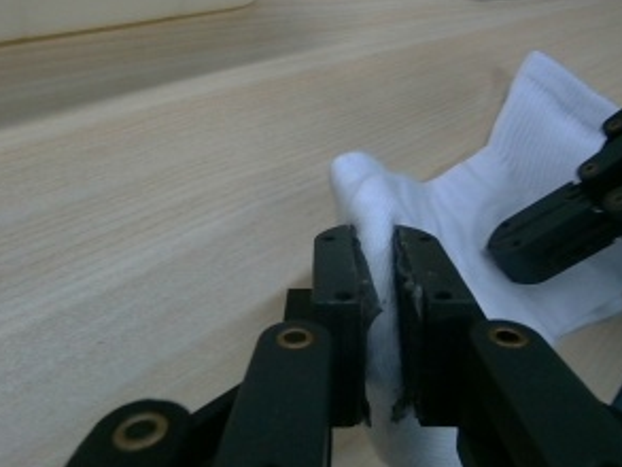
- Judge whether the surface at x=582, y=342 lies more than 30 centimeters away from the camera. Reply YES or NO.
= NO
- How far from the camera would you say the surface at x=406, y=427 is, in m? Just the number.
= 0.088
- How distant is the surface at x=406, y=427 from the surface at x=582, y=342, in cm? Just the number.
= 14.4
